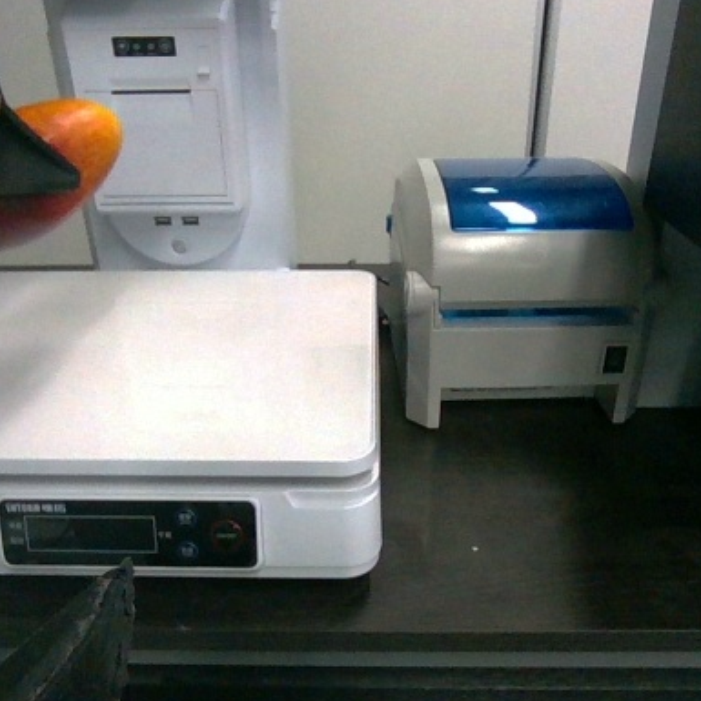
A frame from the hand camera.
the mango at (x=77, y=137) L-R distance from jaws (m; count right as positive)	-0.149
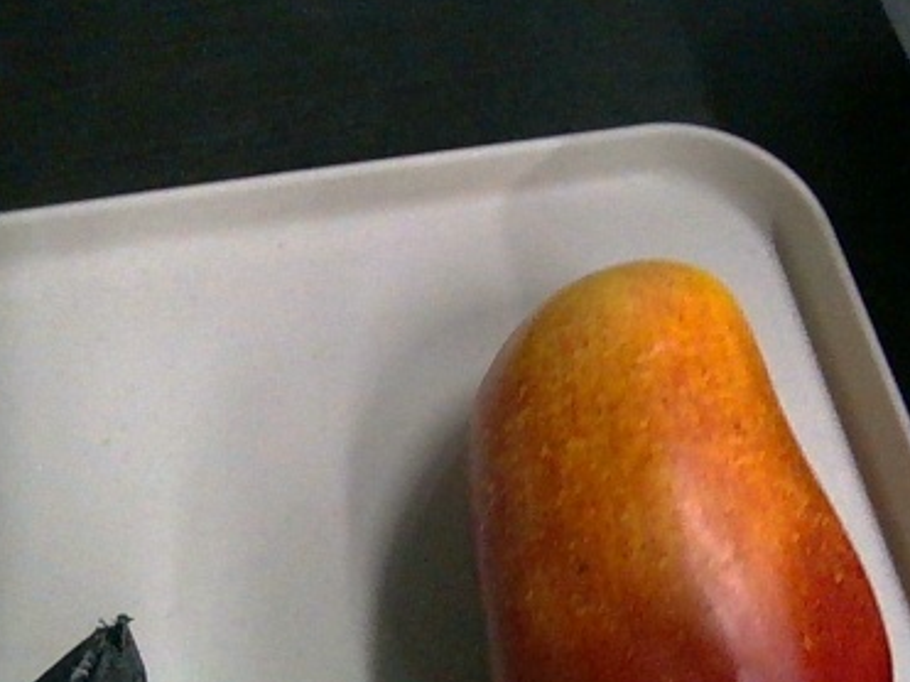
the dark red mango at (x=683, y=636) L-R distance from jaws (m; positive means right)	+0.023
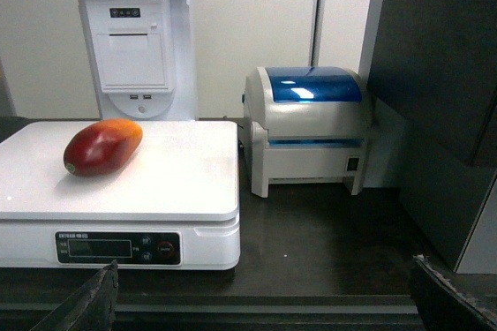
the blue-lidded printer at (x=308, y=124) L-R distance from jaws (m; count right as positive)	+0.097
